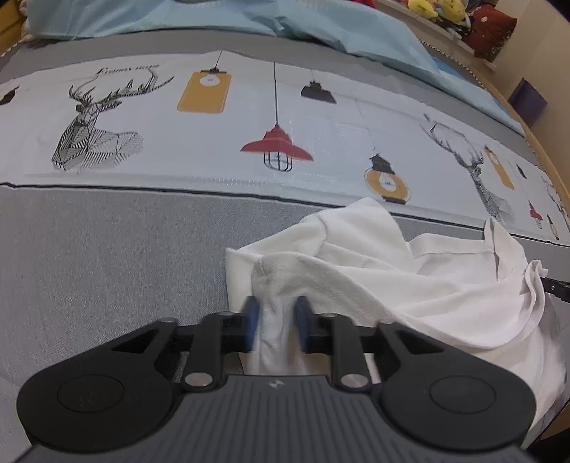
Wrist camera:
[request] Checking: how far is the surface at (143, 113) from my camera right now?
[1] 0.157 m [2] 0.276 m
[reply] [2] 0.276 m
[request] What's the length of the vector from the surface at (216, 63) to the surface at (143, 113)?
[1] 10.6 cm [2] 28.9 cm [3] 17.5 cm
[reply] [3] 17.5 cm
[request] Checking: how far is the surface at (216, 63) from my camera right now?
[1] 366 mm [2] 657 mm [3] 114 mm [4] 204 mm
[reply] [1] 366 mm
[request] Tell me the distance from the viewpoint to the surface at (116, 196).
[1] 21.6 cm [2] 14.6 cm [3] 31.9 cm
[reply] [1] 21.6 cm
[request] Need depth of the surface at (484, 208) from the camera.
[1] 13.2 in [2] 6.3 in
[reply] [1] 13.2 in
